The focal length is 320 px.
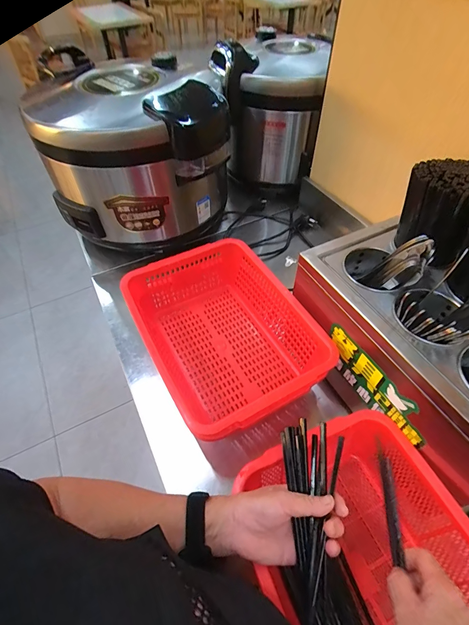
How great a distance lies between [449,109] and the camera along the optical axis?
0.550 m

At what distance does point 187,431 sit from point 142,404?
0.108 meters

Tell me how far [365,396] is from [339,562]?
23.3 cm

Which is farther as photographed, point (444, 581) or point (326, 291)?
point (326, 291)

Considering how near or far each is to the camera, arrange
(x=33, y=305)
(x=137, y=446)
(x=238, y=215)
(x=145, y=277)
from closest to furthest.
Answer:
(x=145, y=277) → (x=238, y=215) → (x=137, y=446) → (x=33, y=305)

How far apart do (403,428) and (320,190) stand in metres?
0.697

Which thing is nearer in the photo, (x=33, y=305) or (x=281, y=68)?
(x=281, y=68)

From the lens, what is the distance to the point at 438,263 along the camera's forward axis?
48.7 cm

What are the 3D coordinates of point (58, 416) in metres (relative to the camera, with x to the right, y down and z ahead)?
(-0.824, 0.488, 1.515)

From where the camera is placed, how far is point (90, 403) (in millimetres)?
1524

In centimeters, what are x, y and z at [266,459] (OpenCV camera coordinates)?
(4.4, 20.2, 44.3)

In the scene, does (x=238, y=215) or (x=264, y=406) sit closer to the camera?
(x=264, y=406)

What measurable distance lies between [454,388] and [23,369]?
188.1 centimetres

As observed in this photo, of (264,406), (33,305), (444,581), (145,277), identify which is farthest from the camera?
(33,305)

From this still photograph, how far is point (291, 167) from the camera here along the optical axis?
1.001 meters

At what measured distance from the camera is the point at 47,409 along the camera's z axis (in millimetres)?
1535

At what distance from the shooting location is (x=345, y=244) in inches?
21.79

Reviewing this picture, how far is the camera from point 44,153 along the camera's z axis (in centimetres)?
75.9

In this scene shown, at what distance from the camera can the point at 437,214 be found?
1.501ft

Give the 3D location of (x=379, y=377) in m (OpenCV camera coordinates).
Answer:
(0.212, 0.095, 0.473)

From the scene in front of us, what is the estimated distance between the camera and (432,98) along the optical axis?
0.565 meters

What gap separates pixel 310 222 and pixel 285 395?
60.1cm

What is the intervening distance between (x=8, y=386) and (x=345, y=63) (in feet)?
6.250
